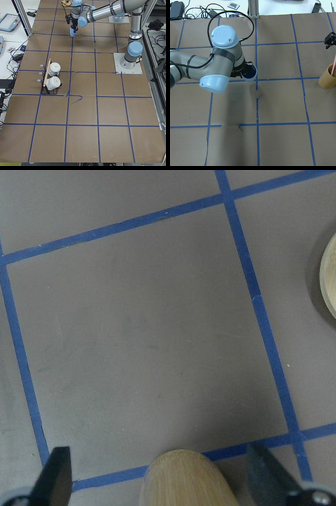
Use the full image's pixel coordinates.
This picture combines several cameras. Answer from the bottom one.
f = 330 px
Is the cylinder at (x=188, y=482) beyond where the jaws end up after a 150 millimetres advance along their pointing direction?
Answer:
Nope
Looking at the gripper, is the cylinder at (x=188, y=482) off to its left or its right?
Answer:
Right
